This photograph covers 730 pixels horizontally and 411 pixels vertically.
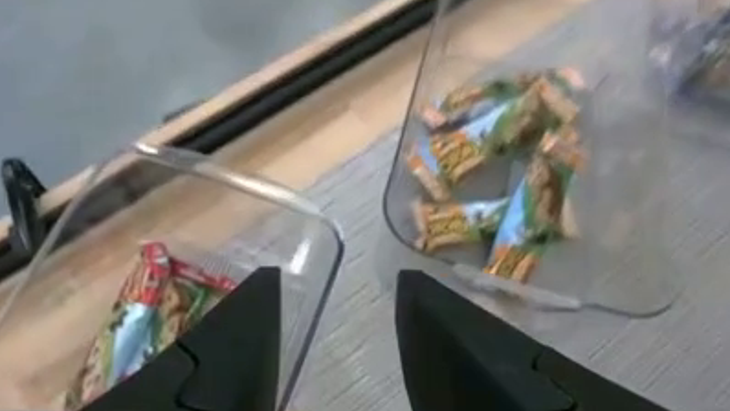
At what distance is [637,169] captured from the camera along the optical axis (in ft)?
1.65

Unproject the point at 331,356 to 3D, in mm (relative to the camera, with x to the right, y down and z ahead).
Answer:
(-25, 104, 409)

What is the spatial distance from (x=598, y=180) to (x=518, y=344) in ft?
1.47

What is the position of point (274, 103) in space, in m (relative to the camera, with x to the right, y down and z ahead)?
(-0.076, -0.084, 0.482)

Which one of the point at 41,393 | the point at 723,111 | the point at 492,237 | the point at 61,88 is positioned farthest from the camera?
the point at 61,88

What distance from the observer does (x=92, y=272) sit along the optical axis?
1.357 feet

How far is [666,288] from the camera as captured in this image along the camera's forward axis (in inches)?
18.10

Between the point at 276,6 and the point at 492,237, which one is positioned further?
the point at 276,6

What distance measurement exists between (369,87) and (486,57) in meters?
0.11

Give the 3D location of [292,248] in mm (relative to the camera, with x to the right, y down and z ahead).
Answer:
(-55, 32, 440)

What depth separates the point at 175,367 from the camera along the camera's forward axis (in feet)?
0.22

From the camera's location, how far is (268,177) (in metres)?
0.46

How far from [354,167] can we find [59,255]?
234 mm

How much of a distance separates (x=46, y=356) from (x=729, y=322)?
481 millimetres

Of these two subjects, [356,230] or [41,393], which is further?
[356,230]

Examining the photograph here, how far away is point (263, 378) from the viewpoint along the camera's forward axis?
7.9cm

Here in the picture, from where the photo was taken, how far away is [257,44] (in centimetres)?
169.5

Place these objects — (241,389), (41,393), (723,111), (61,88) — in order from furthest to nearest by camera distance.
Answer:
(61,88) > (723,111) > (41,393) > (241,389)

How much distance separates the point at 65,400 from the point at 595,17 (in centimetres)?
54.8

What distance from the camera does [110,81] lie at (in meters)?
1.58

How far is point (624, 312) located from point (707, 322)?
5.8cm

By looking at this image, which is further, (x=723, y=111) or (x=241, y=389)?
(x=723, y=111)

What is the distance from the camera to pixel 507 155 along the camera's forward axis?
46.2 centimetres
